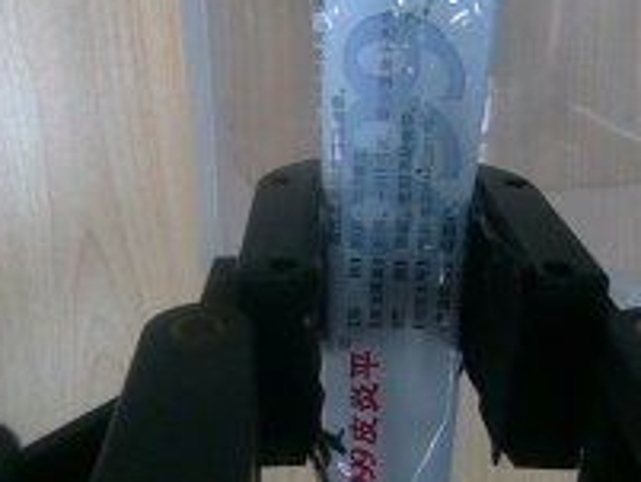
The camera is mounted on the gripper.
### What's the depth of the white tube located at x=397, y=129 in this frame? Reply in plain English.
Along the camera's viewing axis, the white tube located at x=397, y=129 is 8.5 centimeters out.

### What's the depth of pixel x=221, y=199 in this frame? Reply in plain English.
Along the camera's viewing axis, pixel x=221, y=199 is 24.4 centimeters out.

### What's the depth of pixel x=537, y=7 in this frame? Reply in plain English.
Along the camera's viewing axis, pixel x=537, y=7 is 23.6 centimeters out.

### What's the depth of pixel x=349, y=432 in this frame? Reply in plain English.
Along the camera's viewing axis, pixel x=349, y=432 is 10.0 centimeters out.

### What's the depth of pixel x=65, y=371 in this frame? Reply in plain English.
Along the camera's viewing axis, pixel x=65, y=371 is 25.9 centimeters out.

